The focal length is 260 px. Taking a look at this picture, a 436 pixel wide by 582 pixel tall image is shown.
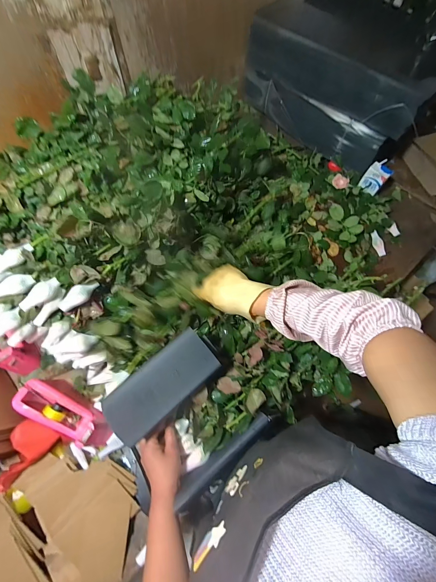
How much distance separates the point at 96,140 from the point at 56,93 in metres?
0.204

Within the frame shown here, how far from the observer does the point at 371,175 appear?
0.854 m

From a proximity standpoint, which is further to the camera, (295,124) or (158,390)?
(295,124)

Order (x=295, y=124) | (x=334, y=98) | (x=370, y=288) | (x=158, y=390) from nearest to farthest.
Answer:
(x=158, y=390)
(x=370, y=288)
(x=334, y=98)
(x=295, y=124)

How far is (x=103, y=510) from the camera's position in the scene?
53.9 cm

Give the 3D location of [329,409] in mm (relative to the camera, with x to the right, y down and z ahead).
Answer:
(299, 317, 698)

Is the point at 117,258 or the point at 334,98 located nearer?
the point at 117,258

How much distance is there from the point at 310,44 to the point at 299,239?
0.580m

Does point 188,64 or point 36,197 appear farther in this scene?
point 188,64

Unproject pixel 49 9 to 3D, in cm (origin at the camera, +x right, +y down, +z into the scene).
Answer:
(-35.7, -59.4, 55.1)

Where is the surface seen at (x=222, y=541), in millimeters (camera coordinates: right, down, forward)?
(5, 249, 260)

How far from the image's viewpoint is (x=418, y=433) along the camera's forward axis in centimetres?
21.4

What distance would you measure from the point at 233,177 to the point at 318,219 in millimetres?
351

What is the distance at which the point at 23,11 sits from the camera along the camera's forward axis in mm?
525

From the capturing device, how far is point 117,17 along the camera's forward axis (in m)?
0.620

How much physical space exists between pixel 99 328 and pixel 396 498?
0.514m

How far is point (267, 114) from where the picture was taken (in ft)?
3.429

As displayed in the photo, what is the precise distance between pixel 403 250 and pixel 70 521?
43.24 inches

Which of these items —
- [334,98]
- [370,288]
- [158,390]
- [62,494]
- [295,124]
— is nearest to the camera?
[158,390]

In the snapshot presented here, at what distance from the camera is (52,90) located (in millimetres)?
627

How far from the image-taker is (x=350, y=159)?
36.04 inches

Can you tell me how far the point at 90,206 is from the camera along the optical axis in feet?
1.881

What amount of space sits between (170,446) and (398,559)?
1.370 ft
